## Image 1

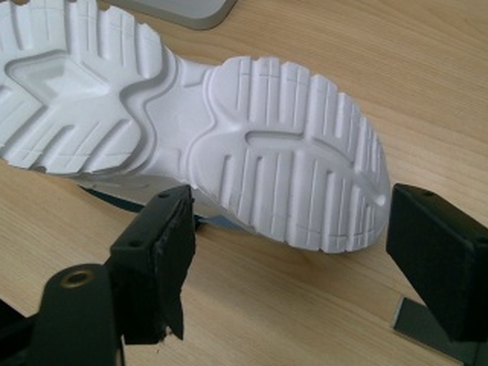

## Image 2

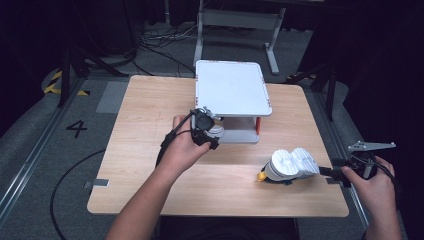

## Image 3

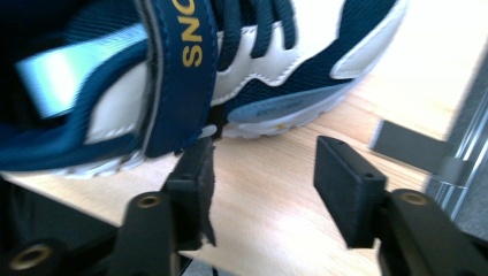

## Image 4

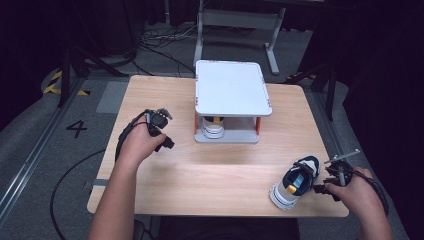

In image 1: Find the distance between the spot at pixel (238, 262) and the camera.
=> 0.219 meters.
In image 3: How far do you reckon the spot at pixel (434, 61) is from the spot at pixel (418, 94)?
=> 0.023 meters.
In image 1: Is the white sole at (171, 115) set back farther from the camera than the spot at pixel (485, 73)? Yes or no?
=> No.
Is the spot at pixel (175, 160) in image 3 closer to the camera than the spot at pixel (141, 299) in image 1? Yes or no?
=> No.
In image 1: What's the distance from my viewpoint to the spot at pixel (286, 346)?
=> 0.196 meters.
